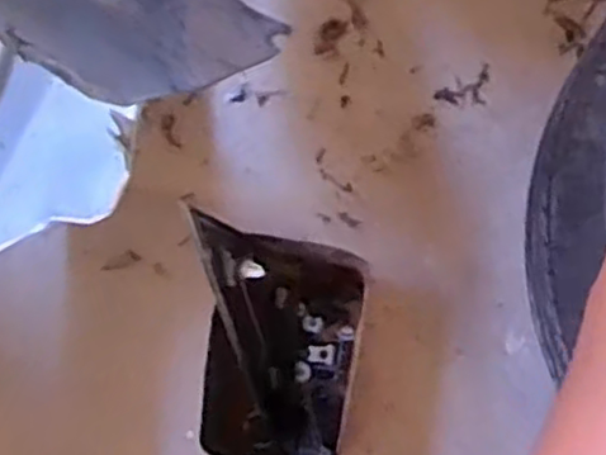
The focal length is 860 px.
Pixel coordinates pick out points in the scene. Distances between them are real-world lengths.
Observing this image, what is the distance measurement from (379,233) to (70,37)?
36.7 cm

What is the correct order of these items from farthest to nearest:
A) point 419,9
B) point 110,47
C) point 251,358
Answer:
point 419,9 > point 251,358 > point 110,47

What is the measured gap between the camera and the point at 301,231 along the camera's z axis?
2.542 ft

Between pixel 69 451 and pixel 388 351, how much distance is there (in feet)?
1.045

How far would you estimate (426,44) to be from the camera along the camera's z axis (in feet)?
2.608

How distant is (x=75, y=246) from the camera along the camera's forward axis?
76.6cm

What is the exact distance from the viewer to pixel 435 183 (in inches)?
30.25

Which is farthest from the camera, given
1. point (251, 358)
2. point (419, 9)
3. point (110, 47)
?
point (419, 9)

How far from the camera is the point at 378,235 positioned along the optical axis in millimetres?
757

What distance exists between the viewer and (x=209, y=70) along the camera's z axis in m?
0.492

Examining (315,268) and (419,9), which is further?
(419,9)

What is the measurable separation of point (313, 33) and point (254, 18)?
0.940 feet

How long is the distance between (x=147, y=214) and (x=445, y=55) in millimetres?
307

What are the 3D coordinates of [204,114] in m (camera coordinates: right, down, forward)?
(-0.089, -0.102, 0.784)

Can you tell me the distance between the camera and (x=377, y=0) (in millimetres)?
829

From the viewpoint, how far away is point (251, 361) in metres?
0.643

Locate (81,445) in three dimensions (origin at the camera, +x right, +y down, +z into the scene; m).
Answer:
(-0.209, 0.206, 0.816)

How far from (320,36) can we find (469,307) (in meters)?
0.282

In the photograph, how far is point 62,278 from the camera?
78.3 centimetres

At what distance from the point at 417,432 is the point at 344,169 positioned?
0.240 m

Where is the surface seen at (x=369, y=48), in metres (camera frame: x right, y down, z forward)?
(0.061, -0.164, 0.793)

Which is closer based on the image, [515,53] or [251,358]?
[251,358]

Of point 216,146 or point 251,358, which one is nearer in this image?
point 251,358
